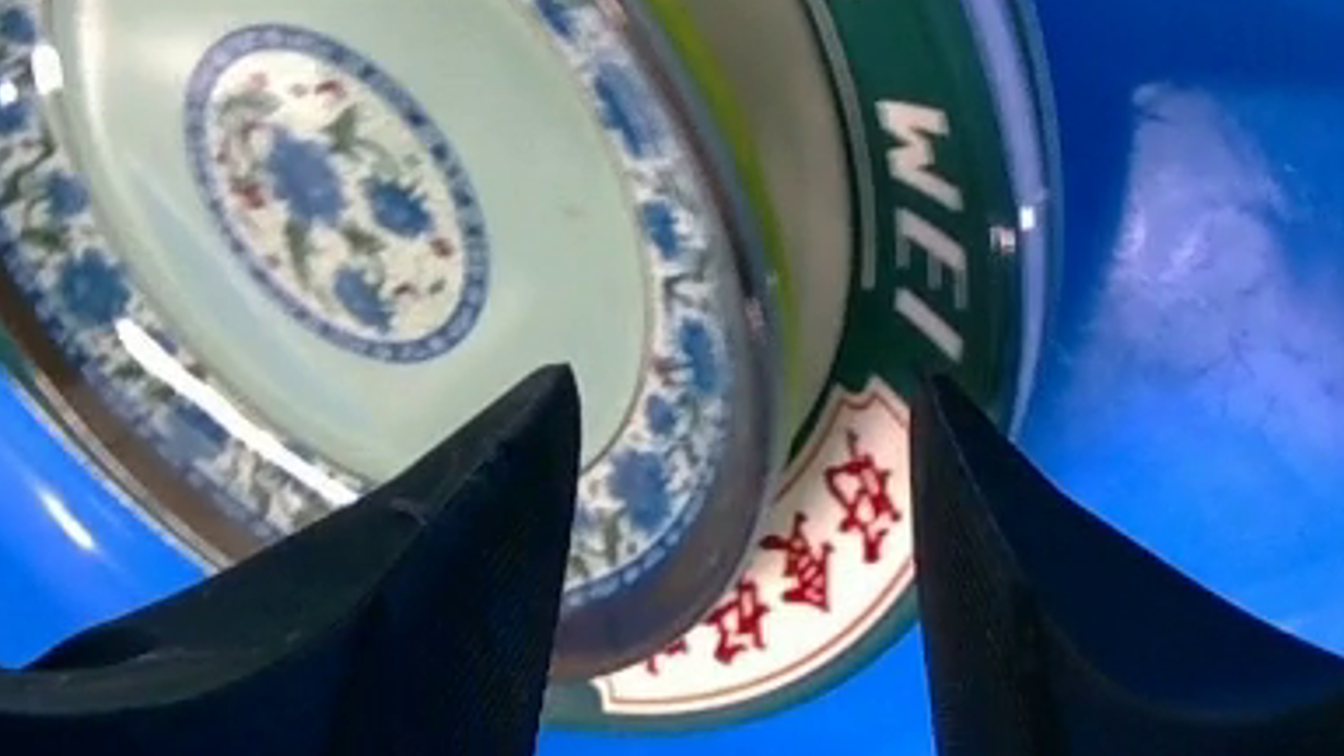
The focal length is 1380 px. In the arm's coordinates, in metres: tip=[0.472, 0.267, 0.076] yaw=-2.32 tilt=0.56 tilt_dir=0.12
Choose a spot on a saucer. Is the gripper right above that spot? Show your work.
Saucer: at (309, 138)
Going straight down, the gripper lands at: (809, 311)
Gap right in the image ≈ -0.076 m
Gap up in the image ≈ 0.006 m
Image right, in the arm's axes = (cos(yaw), sin(yaw)) = (cos(-2.32), sin(-2.32)) = (-0.681, -0.732)
Image up, in the arm's axes = (-sin(yaw), cos(yaw)) = (0.732, -0.681)
Move = gap right × image right + gap up × image up = -0.076 × (-0.681, -0.732) + 0.006 × (0.732, -0.681) = (0.056, 0.052) m
New position = tip + move = (0.472, 0.267) + (0.056, 0.052) = (0.528, 0.319) m
Distance to move = √(0.056² + 0.052²) = 0.076 m
Lined up (within 0.02 m)? 0.076 ≥ 0.02, so no
